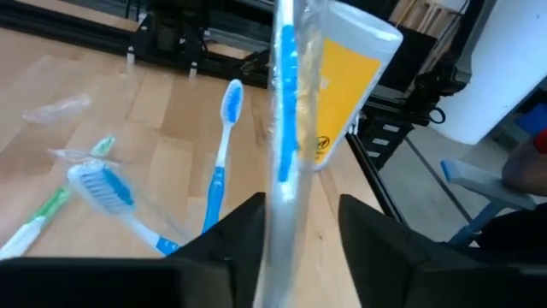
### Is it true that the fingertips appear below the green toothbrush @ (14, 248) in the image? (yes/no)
No.

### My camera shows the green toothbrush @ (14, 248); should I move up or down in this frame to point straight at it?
Go down.

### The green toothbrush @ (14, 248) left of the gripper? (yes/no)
Yes

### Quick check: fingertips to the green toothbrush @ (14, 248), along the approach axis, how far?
It's 0.089 meters.

